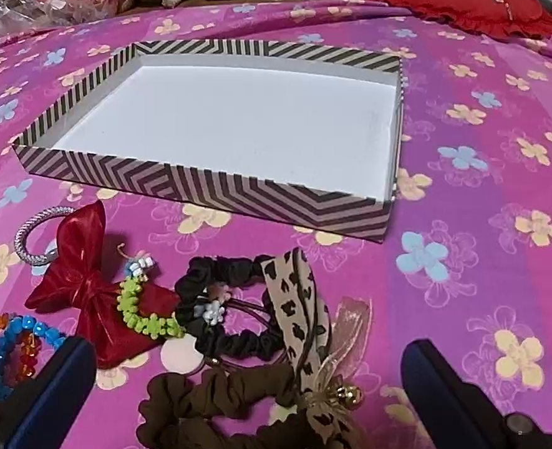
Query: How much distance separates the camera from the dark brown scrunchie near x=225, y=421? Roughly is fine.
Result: Roughly 7in from the viewpoint.
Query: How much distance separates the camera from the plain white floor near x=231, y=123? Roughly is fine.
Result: Roughly 13in from the viewpoint.
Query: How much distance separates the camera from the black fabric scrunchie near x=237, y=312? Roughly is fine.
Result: Roughly 8in from the viewpoint.
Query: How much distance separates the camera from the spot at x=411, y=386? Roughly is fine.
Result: Roughly 4in from the viewpoint.
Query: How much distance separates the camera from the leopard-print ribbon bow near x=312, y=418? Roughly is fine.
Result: Roughly 6in from the viewpoint.
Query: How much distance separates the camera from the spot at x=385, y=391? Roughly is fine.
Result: Roughly 7in from the viewpoint.
